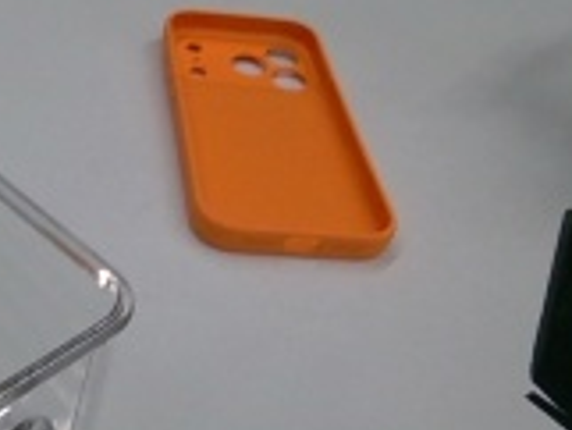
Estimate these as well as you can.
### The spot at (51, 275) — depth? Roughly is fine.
15 cm

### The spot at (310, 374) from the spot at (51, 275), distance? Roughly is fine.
11 cm

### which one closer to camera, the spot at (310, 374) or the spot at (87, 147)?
the spot at (310, 374)

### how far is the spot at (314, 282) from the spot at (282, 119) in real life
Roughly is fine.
10 cm

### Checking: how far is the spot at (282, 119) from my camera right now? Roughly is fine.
35 cm

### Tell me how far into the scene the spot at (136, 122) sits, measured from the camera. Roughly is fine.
32 cm

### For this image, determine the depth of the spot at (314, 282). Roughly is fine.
28 cm

